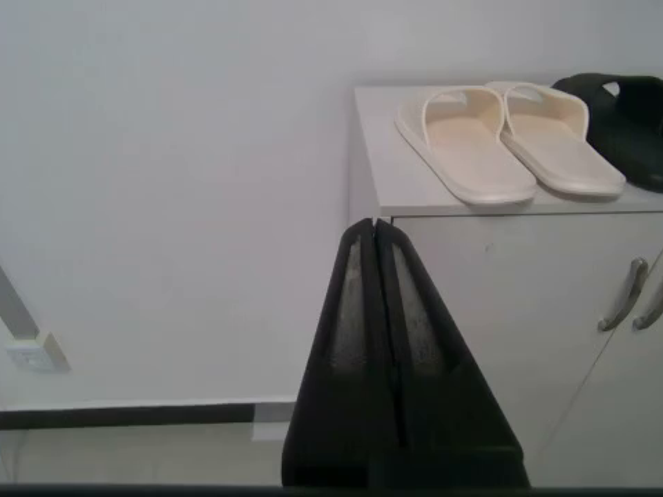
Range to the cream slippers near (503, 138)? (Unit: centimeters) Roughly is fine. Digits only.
36
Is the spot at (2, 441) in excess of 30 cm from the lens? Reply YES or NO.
YES.
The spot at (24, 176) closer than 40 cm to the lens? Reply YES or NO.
NO.
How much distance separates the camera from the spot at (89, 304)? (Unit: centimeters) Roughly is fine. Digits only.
66
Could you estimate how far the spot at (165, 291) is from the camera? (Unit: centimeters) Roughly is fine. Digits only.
66
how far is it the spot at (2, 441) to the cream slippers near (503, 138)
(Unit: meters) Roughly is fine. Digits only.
0.98
